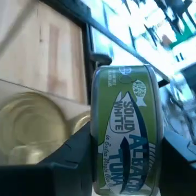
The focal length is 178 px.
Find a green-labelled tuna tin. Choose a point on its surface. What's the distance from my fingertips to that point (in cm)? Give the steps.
Where the fingertips would meet: at (125, 128), depth ≈ 10.9 cm
Green-labelled tuna tin: at (127, 131), depth ≈ 8.0 cm
Ahead = object depth - fingertip depth = 8.0 - 10.9 = -2.9 cm
Right of the fingertips ≈ -0.2 cm
Down from the fingertips ≈ -0.4 cm
Total distance = sqrt(ahead^2 + right^2 + down^2) = sqrt((-2.9)^2 + (-0.2)^2 + (-0.4)^2) = 2.9 cm
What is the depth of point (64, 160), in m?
0.060
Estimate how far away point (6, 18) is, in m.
0.306
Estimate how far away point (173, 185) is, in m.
0.072
